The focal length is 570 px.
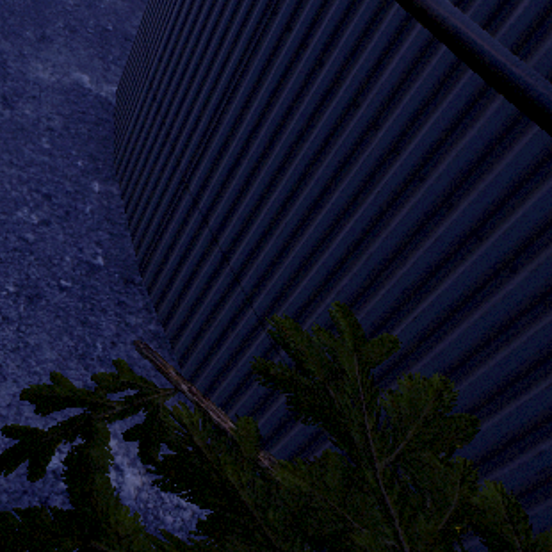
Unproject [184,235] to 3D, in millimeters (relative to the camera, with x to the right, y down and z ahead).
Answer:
(-693, -290, 4174)

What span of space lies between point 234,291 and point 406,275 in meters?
1.29

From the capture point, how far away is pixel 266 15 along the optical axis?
3.50 metres

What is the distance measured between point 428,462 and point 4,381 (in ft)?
8.70

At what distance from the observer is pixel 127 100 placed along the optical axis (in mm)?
5773

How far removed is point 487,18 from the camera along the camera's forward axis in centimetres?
246

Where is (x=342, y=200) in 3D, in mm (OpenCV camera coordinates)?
(323, -380, 3017)

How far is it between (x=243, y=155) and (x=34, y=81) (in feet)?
11.7

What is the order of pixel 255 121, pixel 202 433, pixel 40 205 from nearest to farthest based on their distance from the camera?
pixel 202 433 < pixel 255 121 < pixel 40 205

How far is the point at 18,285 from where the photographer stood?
396cm

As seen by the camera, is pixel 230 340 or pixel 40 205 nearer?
pixel 230 340

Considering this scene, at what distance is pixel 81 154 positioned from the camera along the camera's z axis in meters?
5.47

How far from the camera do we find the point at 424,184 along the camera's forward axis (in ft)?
8.76

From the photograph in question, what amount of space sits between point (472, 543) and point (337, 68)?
7.87 feet

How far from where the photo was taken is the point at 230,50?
382cm

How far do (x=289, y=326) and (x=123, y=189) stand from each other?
372 centimetres

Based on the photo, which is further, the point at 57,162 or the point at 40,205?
the point at 57,162

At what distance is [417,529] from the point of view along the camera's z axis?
1.69 meters

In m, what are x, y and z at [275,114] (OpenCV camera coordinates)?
(-0.03, -0.93, 3.42)

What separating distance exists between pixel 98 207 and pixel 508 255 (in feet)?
12.0

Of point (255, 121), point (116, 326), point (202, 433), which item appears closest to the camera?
point (202, 433)

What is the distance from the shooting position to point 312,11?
3197mm
